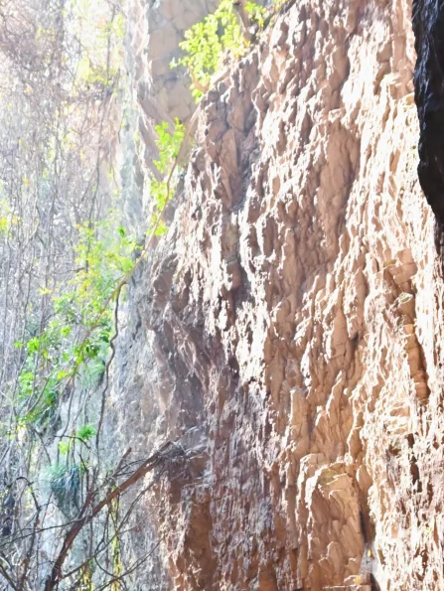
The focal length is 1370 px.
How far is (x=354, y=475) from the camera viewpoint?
1348cm

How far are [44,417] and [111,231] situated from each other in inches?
140

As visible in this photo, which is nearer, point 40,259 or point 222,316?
point 222,316

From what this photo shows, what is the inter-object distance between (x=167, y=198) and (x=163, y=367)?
2.48 m

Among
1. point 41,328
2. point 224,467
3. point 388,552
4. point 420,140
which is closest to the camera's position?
point 420,140

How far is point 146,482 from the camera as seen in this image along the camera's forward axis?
19.1 meters

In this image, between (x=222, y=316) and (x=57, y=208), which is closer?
(x=222, y=316)

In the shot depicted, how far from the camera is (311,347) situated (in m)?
14.2

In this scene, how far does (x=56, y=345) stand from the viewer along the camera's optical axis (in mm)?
20030

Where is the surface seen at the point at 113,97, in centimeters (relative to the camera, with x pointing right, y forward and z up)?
(-199, 2529, 361)

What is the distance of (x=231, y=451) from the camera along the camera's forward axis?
16.3 m

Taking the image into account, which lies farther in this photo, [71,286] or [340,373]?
[71,286]

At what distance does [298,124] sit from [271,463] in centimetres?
376

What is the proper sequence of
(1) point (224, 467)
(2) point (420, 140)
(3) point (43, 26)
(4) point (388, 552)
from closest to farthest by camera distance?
(2) point (420, 140), (4) point (388, 552), (1) point (224, 467), (3) point (43, 26)

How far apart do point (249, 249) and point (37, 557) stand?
5318 millimetres

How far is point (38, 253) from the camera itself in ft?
68.1

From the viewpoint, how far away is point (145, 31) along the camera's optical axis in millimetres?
21332

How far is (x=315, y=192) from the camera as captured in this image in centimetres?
1464

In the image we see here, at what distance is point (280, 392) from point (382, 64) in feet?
12.2

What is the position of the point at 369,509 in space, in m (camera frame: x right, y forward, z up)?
(1.43, 13.18, -2.07)

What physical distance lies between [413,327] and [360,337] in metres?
1.06

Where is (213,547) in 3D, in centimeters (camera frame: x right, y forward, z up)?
(-11, 1646, -307)

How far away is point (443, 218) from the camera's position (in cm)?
967
